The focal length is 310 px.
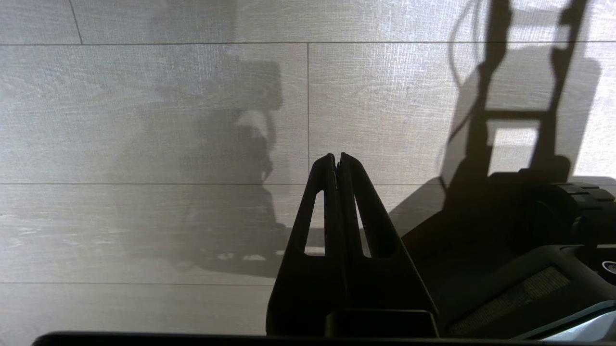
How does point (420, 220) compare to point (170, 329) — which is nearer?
point (420, 220)

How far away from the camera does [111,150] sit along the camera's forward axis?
453 mm

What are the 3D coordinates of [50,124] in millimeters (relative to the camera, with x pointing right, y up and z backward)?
(-369, 72, -440)

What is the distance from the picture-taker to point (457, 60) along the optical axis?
392mm

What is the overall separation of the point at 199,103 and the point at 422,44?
29.4 centimetres

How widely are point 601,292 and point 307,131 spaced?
13.18 inches

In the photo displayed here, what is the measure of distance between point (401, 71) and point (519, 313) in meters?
0.290

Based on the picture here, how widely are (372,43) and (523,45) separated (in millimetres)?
183

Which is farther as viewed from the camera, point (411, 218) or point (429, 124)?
point (411, 218)

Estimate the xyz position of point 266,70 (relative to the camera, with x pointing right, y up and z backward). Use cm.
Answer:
(-5.6, 13.4, -40.2)

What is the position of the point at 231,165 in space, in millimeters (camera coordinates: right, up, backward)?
(-115, 15, -456)

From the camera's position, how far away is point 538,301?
274mm

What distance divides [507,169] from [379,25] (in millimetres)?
274

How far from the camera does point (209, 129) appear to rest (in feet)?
1.426

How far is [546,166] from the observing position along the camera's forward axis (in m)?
0.448

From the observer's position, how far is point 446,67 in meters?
0.396

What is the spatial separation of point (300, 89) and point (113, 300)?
52.4 centimetres

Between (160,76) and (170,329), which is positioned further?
(170,329)

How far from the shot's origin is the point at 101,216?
50.3 cm

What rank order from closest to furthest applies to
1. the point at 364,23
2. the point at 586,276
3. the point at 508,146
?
the point at 586,276 → the point at 364,23 → the point at 508,146

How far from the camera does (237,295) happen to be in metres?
0.564

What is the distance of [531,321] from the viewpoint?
26.7cm

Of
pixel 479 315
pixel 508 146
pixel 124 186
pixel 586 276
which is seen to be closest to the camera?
pixel 586 276
